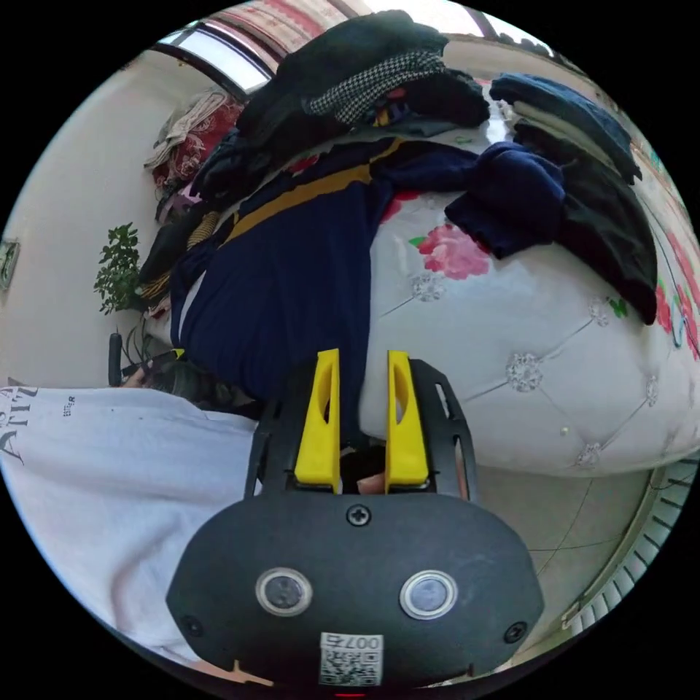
<question>How far would I have to move to get from the sweater seen at 292,292 to pixel 491,405 in a straight line? In centimeters, please. Number only.</question>
<answer>27.1</answer>
<question>Which of pixel 456,302 and the sweater seen at 292,292 is the camera farther from?</question>
<answer>sweater seen at 292,292</answer>
<question>Report the point-to-point distance between pixel 515,316 and pixel 305,286. In centimeters, please. Number only.</question>
<answer>24.6</answer>
<question>Please verify whether the lens is less than 6 centimeters from pixel 491,405.</question>
<answer>No.</answer>
<question>What distance is pixel 515,316 from the camera at? In centimeters, please. Number only.</question>
<answer>15.1</answer>
<question>Tell me how far into the scene pixel 332,332 sits, measured from the camera. In centimeters, please. Number only.</question>
<answer>22.5</answer>
